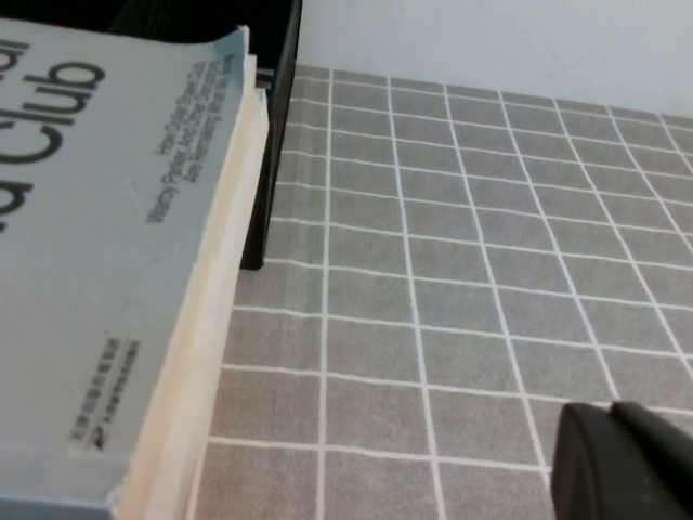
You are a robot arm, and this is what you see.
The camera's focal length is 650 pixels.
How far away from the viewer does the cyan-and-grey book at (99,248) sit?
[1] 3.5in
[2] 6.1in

[2] 6.1in

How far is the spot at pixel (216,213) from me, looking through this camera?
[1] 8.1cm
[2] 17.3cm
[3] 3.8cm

[2] 17.3cm

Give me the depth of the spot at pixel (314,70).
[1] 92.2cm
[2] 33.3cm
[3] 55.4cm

[3] 55.4cm

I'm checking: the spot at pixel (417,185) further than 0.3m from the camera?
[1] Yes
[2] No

[1] Yes

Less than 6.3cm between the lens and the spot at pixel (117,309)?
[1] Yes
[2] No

[2] No

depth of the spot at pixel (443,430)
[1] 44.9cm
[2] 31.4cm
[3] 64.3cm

[2] 31.4cm

